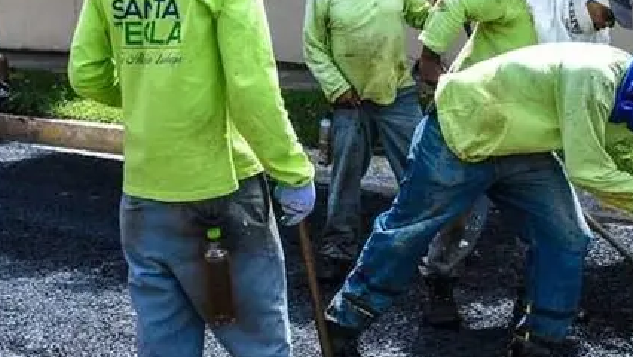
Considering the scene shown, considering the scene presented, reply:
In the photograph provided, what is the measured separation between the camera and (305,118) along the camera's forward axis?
10449 mm

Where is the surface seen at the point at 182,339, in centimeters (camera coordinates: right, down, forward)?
(-38, 45, 391)

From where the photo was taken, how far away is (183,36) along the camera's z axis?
3.70 m

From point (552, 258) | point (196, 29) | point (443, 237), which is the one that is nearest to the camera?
point (196, 29)

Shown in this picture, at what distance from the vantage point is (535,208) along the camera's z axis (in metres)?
4.79

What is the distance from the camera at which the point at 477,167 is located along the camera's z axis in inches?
188

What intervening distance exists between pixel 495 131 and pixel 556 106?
0.74 feet

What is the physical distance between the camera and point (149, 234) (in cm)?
387

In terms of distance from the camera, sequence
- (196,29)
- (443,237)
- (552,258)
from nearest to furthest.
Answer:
(196,29) → (552,258) → (443,237)

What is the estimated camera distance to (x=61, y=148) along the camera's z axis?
1074cm

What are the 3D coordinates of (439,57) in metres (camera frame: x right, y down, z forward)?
(0.55, -0.55, 6.16)

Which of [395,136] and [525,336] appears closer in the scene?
[525,336]

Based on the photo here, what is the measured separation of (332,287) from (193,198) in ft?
8.32

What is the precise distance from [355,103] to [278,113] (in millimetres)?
2638

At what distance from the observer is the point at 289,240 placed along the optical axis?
722cm

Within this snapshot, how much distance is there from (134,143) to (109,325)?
205cm

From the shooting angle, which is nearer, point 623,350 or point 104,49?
point 104,49

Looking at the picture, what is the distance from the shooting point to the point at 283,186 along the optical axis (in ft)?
12.5

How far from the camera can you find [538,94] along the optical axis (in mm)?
4587

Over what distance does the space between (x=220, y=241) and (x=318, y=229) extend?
3.57m

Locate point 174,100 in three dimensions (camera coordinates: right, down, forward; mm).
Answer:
(-386, -213, 3753)

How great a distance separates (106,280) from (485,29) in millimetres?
2131

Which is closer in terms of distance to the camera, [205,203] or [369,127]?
[205,203]
